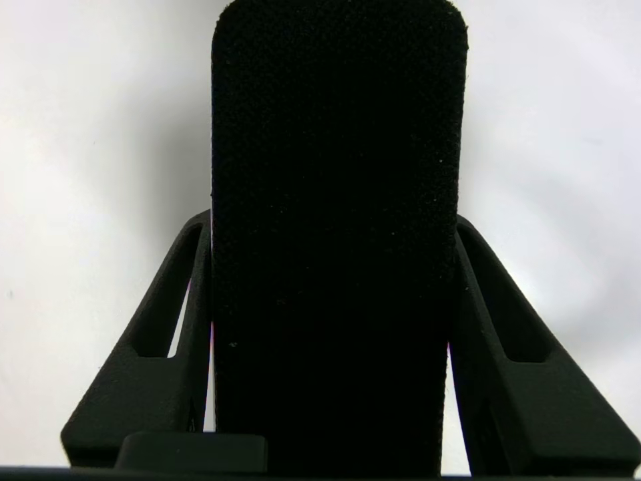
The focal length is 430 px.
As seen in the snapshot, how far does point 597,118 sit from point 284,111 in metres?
0.14

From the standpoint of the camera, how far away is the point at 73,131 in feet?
0.51

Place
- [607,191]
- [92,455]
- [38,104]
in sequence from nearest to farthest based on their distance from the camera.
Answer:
1. [92,455]
2. [38,104]
3. [607,191]

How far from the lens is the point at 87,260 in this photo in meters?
0.16

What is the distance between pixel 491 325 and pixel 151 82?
0.462ft

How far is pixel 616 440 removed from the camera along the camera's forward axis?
0.226 ft

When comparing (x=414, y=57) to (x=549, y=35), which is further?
(x=549, y=35)

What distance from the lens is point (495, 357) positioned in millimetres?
83

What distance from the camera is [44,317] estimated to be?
6.28 inches

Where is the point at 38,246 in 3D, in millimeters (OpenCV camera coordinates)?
(-109, 2, 157)

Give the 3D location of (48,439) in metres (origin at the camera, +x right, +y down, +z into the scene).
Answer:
(-0.109, 0.080, 0.163)

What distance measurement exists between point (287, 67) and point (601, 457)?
86 mm

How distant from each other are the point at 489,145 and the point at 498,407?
11.6cm

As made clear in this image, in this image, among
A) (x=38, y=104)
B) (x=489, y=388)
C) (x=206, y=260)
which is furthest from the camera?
(x=38, y=104)

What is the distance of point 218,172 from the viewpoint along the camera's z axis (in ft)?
0.30

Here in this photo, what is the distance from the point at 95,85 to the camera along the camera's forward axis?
0.509ft

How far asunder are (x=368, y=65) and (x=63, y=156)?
12.6 cm

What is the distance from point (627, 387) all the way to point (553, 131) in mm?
106

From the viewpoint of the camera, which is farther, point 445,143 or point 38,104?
point 38,104

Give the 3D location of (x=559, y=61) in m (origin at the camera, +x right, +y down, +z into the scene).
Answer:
(0.089, -0.067, 0.169)

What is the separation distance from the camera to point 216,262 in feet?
0.32

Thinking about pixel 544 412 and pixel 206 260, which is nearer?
pixel 544 412

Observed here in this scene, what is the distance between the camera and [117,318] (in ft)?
0.53
